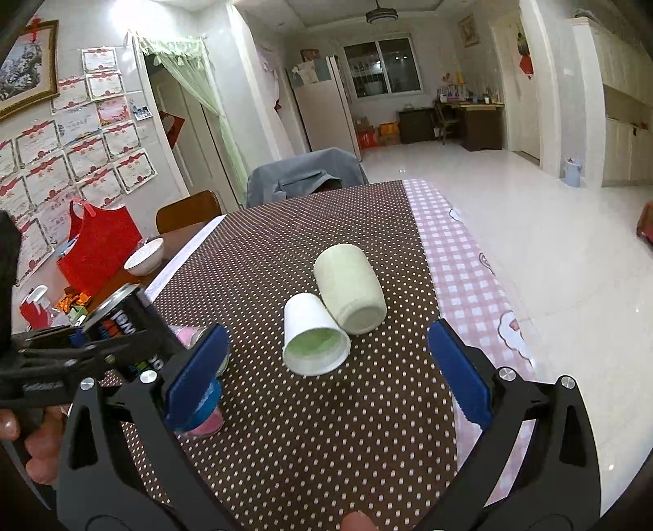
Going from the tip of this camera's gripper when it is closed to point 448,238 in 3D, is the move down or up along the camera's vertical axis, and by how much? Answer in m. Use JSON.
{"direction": "up", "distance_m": 0.062}

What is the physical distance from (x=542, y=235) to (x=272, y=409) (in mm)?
1988

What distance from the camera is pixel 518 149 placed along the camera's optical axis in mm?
2763

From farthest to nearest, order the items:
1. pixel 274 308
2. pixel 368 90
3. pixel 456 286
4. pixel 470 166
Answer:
1. pixel 368 90
2. pixel 470 166
3. pixel 274 308
4. pixel 456 286

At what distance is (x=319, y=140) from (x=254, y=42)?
6.053 feet

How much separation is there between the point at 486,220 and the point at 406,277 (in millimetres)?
1735

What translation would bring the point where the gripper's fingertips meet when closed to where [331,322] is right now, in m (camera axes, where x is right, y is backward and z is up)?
(0.003, -0.130, -0.037)

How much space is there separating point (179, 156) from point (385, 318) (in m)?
2.538

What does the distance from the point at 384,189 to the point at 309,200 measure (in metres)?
0.221

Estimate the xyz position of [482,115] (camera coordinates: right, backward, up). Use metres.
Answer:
(2.243, -2.752, 1.982)

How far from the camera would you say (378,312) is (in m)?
0.278

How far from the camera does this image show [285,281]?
0.436m

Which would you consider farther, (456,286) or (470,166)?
(470,166)

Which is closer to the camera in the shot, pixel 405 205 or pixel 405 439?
pixel 405 439

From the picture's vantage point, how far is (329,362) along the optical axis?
275 millimetres

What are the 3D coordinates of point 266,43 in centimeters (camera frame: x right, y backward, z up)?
(-79.0, -236.6, 270.3)

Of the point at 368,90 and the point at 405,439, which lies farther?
the point at 368,90

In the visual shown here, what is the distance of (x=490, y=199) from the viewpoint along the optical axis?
1906mm

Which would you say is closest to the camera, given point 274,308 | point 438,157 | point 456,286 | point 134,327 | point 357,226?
point 134,327

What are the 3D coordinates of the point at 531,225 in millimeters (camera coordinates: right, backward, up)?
(1574, -1463, 208)

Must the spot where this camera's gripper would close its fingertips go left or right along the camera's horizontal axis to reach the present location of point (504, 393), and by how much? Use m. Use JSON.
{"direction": "right", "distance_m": 0.055}

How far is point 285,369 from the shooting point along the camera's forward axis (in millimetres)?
285

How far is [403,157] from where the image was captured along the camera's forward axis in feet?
11.358

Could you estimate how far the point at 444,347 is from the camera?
94 mm

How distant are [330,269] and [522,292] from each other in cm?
131.1

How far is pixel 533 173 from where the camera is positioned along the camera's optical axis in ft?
6.999

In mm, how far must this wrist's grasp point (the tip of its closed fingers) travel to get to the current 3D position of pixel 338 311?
148
